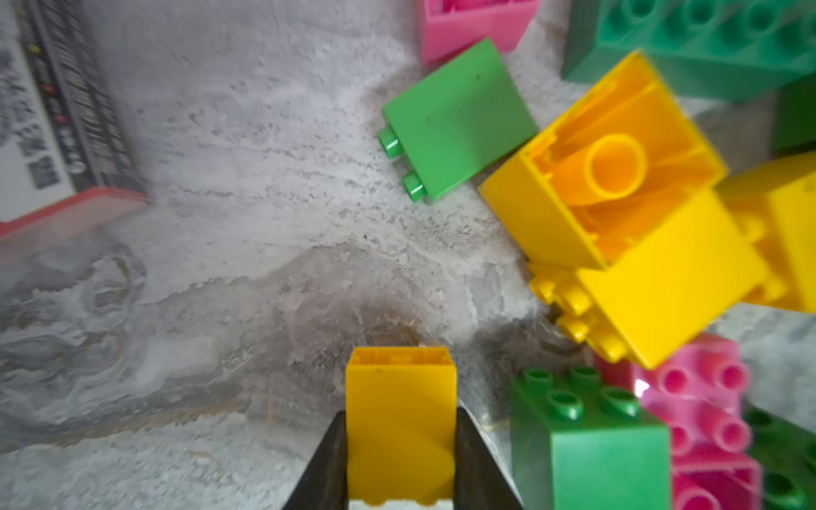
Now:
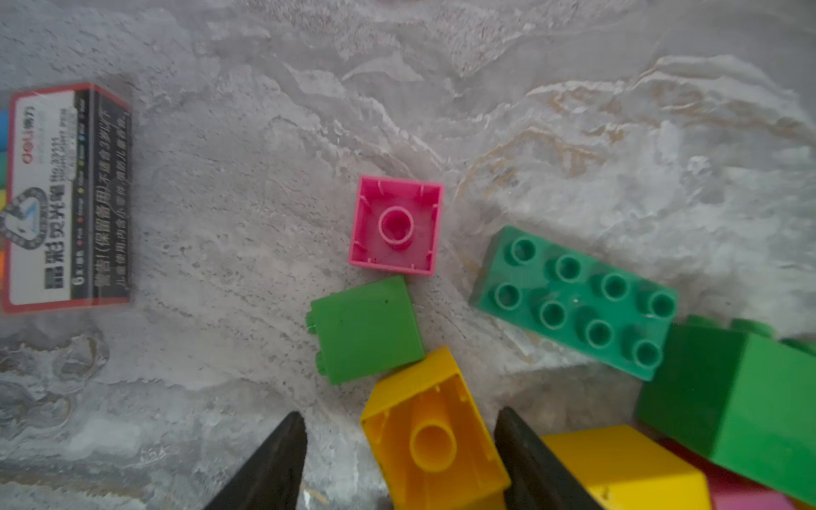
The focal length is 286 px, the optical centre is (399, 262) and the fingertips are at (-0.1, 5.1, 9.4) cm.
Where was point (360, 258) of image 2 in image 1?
[441, 10]
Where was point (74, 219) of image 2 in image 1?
[41, 89]
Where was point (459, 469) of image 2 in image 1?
[651, 189]
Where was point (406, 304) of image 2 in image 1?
[503, 74]
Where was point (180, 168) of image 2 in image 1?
[154, 12]
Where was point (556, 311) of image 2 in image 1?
[703, 5]
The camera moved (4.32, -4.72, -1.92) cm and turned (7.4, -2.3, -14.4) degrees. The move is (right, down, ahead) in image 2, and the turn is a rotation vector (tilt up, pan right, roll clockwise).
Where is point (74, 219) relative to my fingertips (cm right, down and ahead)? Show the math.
Match in image 1: (41, 89)
Lens distortion: small
Corrected for the turn = (41, 89) rotated by (-7.4, 2.3, 14.4) degrees = (138, 72)
Disparity in y = 72 - 219 = -147 px
Pixels from centre = 72 - 262 = -190 px
Depth = (focal length * move down - pixels from centre * move ahead) / disparity = (286 * (-4.72) - (-190) * (-1.92)) / (-147) = (-1349.92 - 364.8) / (-147) = -1714.72 / (-147) = 11.7 cm
Right of the camera = (x - centre x) * depth / focal length = (74 - 399) * 11.7 / 286 = -13.3 cm
Down from the camera = (y - centre y) * depth / focal length = (219 - 262) * 11.7 / 286 = -1.8 cm
From the fingertips = (right, down, depth) - fingertips = (-13.3, -1.8, 11.7) - (-0.1, 5.1, 9.4) = (-13.2, -6.9, 2.3) cm
Between the fingers? no
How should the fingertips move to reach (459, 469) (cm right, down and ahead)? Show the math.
Match in image 1: (651, 189)
Lens distortion: small
Corrected for the turn = (651, 189) rotated by (-7.4, 2.3, 14.4) degrees = (675, 292)
Disparity in x = 675 - 459 = 216 px
Pixels from centre = 675 - 399 = 276 px
Depth = (focal length * move right - pixels from centre * move ahead) / disparity = (286 * 4.32 - 276 * (-1.92)) / 216 = (1235.52 - (-529.92)) / 216 = 1765.44 / 216 = 8.2 cm
Right of the camera ≈ 1.7 cm
Down from the camera ≈ 5.5 cm
From the fingertips = (right, down, depth) - fingertips = (1.7, 5.5, 8.2) - (-0.1, 5.1, 9.4) = (1.8, 0.4, -1.2) cm
Between the fingers? yes
